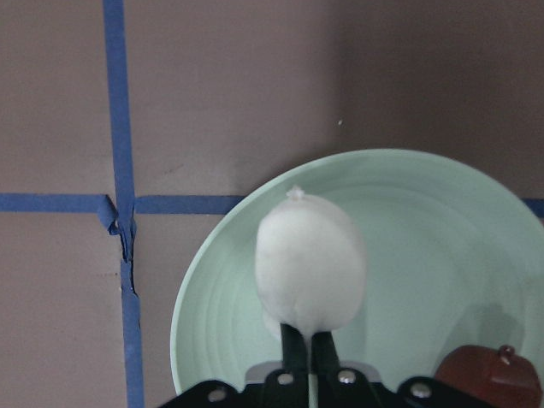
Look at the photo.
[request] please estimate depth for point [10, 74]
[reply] 20.0 centimeters
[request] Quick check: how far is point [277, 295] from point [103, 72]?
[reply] 14.0 centimeters
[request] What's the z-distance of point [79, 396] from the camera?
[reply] 23.3 centimeters
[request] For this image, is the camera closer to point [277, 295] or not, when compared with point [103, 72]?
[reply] Yes
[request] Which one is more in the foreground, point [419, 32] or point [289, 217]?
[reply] Point [289, 217]
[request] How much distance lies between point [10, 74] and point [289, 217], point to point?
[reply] 16.0 centimeters
